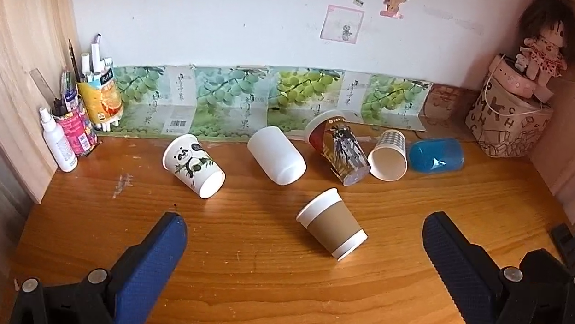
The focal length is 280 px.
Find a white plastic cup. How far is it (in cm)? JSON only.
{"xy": [269, 146], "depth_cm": 45.6}
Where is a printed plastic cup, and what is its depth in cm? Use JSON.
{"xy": [184, 156], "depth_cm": 40.2}
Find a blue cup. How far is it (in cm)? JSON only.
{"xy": [428, 156], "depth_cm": 50.5}
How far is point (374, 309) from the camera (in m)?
0.319
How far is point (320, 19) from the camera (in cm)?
49.9
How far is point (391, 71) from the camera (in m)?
0.585
